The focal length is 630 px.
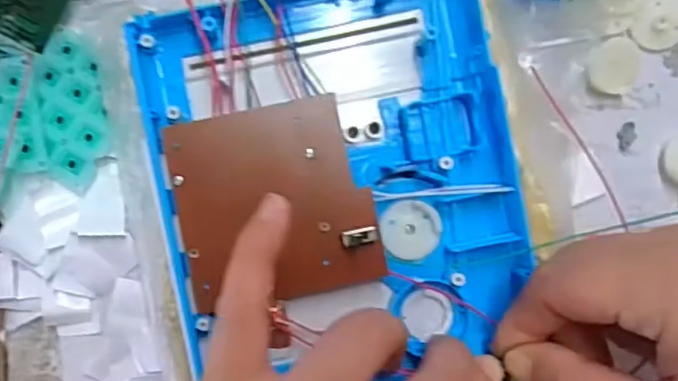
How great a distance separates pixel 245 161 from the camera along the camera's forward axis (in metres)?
0.240

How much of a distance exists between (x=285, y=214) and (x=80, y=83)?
0.432 ft

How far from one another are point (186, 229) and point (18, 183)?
0.090m

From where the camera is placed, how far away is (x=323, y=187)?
0.792 feet

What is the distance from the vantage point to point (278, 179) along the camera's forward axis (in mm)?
241

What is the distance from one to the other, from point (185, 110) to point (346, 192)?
7.1cm

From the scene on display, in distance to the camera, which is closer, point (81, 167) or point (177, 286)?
point (177, 286)

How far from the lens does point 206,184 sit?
0.240 meters

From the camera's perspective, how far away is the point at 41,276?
0.875 ft

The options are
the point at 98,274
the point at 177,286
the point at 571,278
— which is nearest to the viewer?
the point at 571,278

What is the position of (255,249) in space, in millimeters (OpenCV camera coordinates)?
(-27, 19, 199)

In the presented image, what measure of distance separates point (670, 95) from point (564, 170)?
58 mm

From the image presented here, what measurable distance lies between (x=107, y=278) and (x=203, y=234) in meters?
0.063

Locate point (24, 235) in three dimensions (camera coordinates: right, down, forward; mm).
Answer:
(-139, 20, 263)

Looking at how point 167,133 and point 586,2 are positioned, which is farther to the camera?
point 586,2

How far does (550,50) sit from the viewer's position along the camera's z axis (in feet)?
0.924

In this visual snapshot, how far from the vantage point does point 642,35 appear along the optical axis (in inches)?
11.55

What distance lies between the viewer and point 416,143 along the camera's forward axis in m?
0.254

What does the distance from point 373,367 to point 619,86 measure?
0.586 feet

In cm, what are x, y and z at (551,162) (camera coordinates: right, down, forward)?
(9.2, -1.2, 29.0)

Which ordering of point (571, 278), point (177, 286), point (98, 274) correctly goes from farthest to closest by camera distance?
point (98, 274) > point (177, 286) > point (571, 278)

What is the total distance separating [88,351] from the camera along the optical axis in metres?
0.270

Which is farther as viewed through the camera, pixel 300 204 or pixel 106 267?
pixel 106 267
